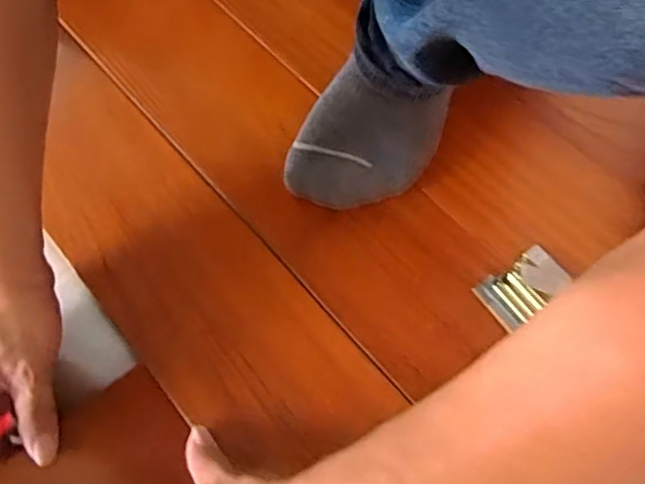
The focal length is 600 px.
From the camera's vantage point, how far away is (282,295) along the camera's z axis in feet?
1.510

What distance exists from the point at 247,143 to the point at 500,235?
215mm

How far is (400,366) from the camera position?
1.489ft

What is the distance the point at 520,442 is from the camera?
251 mm

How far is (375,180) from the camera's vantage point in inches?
18.67

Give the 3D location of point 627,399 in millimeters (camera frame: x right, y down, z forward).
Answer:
(105, 55, 235)

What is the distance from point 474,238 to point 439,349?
0.092 m

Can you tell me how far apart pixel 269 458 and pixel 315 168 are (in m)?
0.215

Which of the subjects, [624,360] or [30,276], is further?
[30,276]

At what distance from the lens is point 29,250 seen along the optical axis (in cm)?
35.2

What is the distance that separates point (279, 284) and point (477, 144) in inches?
8.57

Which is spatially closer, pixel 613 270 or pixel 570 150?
pixel 613 270

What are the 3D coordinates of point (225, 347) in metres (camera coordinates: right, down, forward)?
(-0.073, 0.077, 0.441)

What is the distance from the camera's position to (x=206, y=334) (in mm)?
440

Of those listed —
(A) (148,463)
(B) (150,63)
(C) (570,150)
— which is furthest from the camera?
(C) (570,150)

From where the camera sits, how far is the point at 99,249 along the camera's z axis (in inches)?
17.50

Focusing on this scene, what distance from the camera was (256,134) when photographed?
504 millimetres

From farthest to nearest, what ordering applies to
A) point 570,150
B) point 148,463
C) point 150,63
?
1. point 570,150
2. point 150,63
3. point 148,463

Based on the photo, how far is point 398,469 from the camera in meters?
0.271

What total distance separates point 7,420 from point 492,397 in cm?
29.5

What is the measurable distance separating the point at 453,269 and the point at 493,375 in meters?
0.212

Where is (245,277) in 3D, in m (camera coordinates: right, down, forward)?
(-0.060, 0.026, 0.457)
